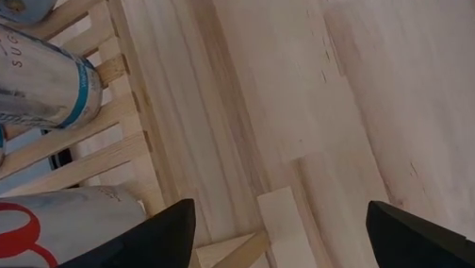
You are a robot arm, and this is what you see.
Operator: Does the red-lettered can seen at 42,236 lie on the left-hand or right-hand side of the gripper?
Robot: That's left.
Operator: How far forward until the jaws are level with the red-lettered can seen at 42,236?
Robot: The red-lettered can seen at 42,236 is 7 millimetres ahead.
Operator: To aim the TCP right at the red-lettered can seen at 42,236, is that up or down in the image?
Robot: Go down.
